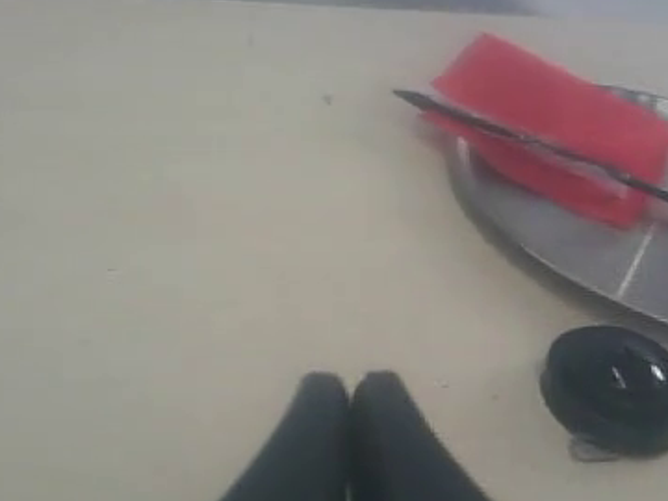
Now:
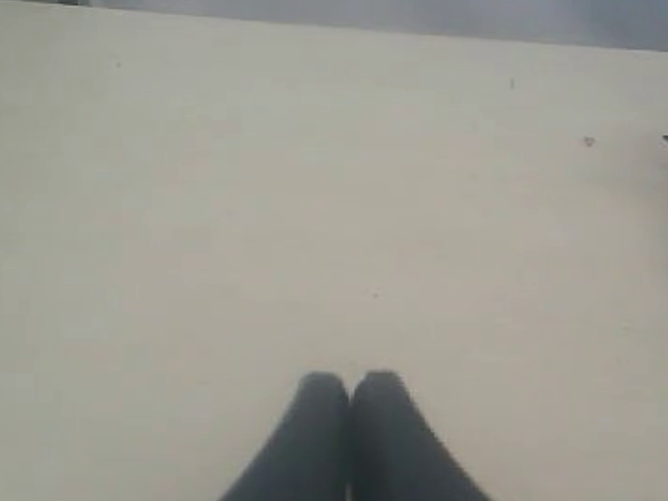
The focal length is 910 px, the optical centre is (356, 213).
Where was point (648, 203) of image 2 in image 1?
[383, 156]
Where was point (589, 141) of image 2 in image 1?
[328, 99]
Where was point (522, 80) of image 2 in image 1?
[260, 41]
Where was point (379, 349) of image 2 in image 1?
[115, 325]
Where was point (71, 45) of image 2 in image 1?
out of view
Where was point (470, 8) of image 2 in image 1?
out of view
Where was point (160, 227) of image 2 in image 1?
out of view
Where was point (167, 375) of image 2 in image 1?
out of view
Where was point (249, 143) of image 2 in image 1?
out of view
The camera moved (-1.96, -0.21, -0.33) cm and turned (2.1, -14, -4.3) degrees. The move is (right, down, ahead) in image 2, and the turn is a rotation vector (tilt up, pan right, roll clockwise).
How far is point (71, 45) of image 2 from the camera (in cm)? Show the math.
Match in image 1: out of view, so can't triangulate
Depth ≈ 61.9 cm
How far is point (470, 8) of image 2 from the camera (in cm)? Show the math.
Match in image 1: out of view, so can't triangulate
Depth ≈ 109.1 cm
